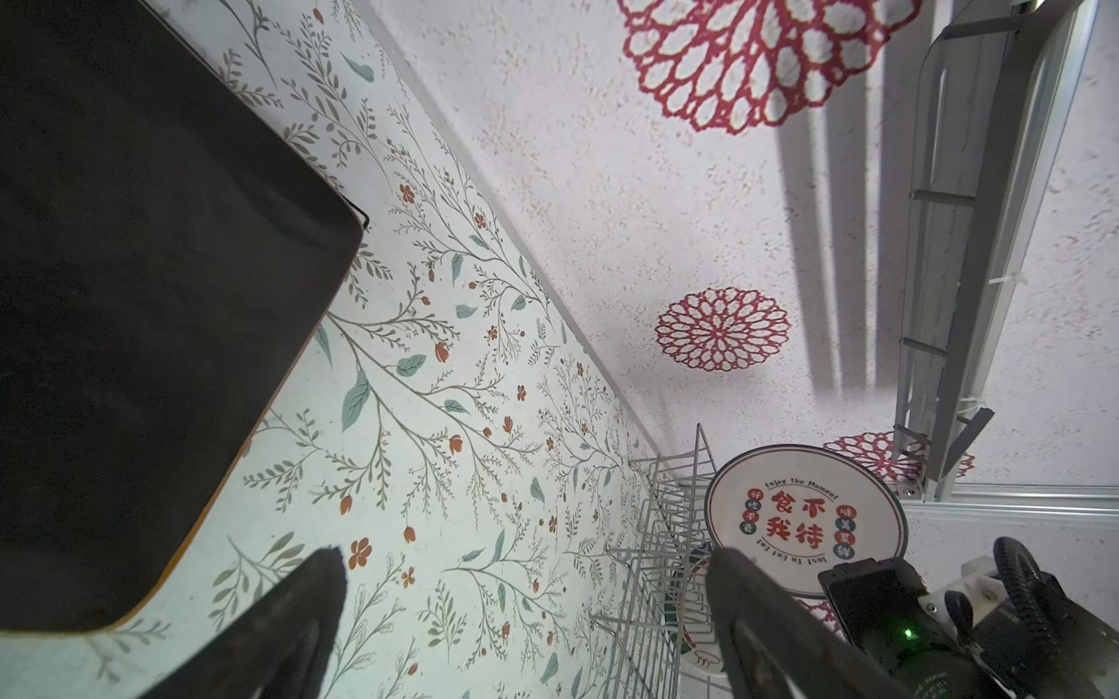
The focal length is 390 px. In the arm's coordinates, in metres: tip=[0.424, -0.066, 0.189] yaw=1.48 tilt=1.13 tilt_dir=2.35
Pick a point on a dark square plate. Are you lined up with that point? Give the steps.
Dark square plate: at (152, 303)
Spot straight below the gripper: (221, 523)
Gap right in the picture ≈ -0.052 m
Gap up in the picture ≈ 0.086 m
Picture right, in the arm's axes = (cos(yaw), sin(yaw)) = (cos(1.48), sin(1.48)) = (0.091, 0.996)
Picture up, in the arm's axes = (-sin(yaw), cos(yaw)) = (-0.996, 0.091)
Move = gap right * picture right + gap up * picture up = -0.052 * (0.091, 0.996) + 0.086 * (-0.996, 0.091) = (-0.090, -0.044) m
Target = tip + move = (0.424, -0.066) + (-0.090, -0.044) = (0.334, -0.110) m
Distance to move = sqrt((-0.090)^2 + (-0.044)^2) = 0.100 m
Lined up (within 0.02 m)? 0.100 >= 0.02, so no
